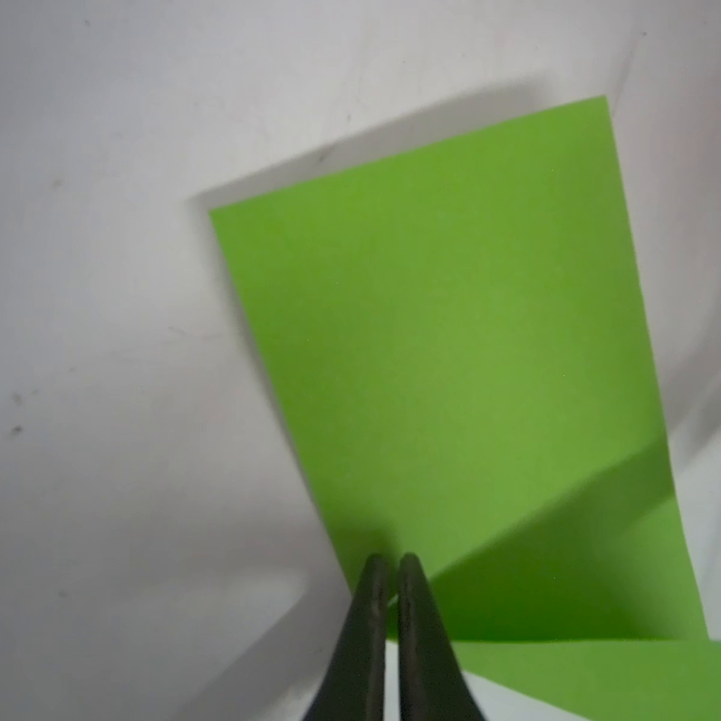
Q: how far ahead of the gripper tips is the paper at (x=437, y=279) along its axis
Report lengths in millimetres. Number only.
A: 34
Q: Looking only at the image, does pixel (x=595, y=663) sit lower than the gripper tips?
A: yes
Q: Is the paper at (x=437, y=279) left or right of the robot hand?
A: right
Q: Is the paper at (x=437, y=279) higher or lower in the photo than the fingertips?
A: higher
